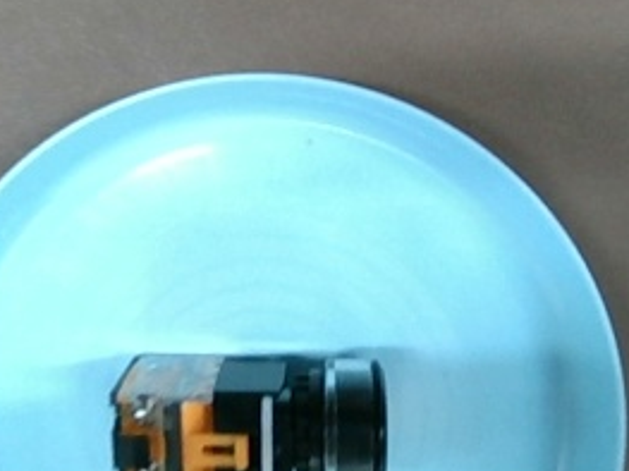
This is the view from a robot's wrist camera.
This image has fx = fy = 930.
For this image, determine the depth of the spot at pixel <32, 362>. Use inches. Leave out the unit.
9.8
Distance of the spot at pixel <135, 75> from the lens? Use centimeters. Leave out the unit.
24.3
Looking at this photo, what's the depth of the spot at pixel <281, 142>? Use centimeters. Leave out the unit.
23.5
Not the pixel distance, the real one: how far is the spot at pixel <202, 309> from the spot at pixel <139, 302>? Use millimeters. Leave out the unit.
17
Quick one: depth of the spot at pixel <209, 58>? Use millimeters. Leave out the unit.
242
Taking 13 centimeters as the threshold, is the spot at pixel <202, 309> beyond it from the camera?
yes
